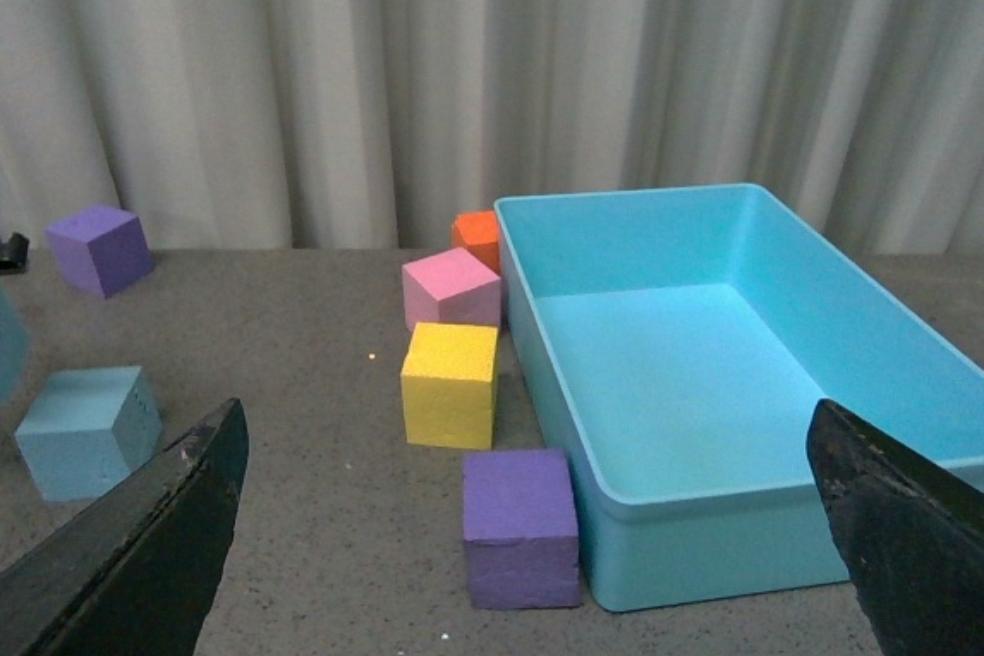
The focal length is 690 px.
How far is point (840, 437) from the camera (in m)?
0.092
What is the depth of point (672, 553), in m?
0.335
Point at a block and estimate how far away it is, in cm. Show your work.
Position in the image: (519, 504)
Opposite edges: (516, 450), (524, 606)
Span in the image = √((524 - 516)² + (606 - 450)²) = 156 px
Physical span ≈ 8.1 cm
Depth = focal length × physical span / span in the image = 690 × 8.1 / 156 = 35.8 cm
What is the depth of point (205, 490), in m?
0.084
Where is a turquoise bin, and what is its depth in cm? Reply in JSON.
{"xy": [687, 320], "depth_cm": 59.3}
